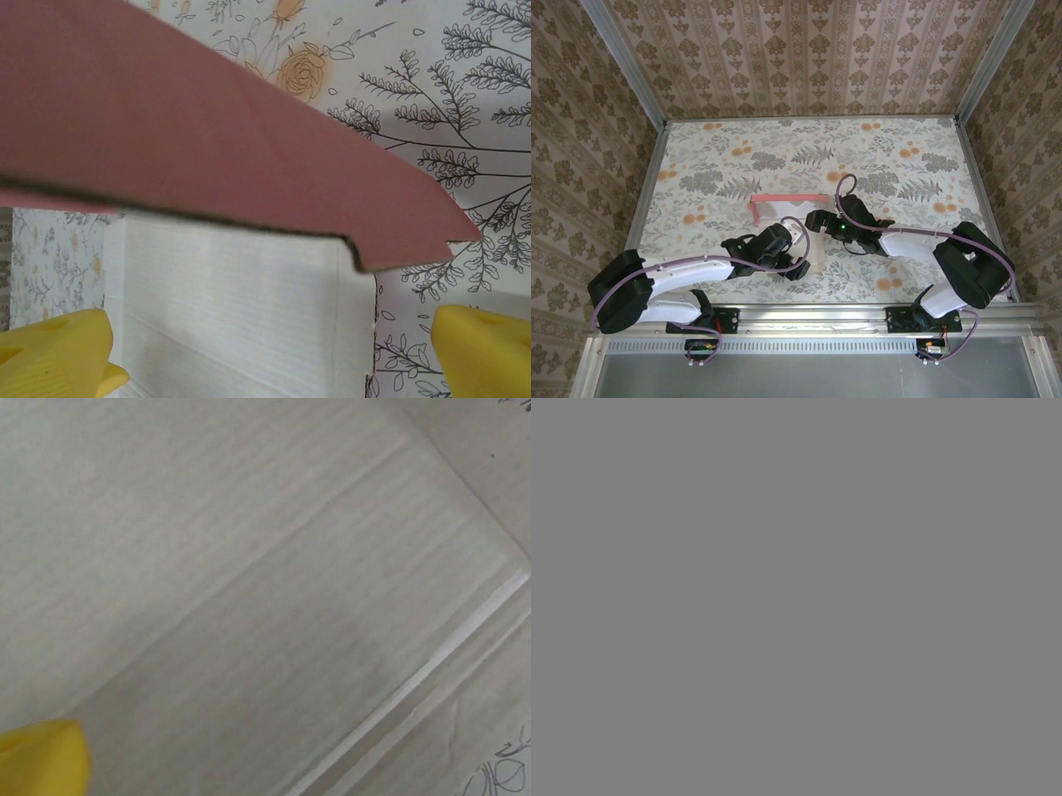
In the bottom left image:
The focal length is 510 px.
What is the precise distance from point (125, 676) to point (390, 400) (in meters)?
0.107

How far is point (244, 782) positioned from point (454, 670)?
64mm

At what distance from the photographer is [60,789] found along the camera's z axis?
95mm

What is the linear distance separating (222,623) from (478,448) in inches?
3.55

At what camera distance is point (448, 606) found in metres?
0.138

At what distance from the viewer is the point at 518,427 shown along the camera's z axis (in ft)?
0.463

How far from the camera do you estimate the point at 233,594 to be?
0.138 m

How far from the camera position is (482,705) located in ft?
0.449

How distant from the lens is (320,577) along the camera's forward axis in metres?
0.139

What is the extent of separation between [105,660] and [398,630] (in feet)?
0.255

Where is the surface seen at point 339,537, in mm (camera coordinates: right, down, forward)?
(21, -16, 139)

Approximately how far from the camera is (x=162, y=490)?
0.459 ft

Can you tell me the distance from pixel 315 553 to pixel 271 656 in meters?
0.030

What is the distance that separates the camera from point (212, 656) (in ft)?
0.451

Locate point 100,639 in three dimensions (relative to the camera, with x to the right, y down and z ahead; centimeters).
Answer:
(-4.2, 1.1, 13.8)

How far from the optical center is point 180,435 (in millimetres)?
141

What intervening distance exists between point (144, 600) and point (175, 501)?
0.091ft

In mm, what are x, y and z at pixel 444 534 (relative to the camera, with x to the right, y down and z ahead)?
(51, -18, 139)
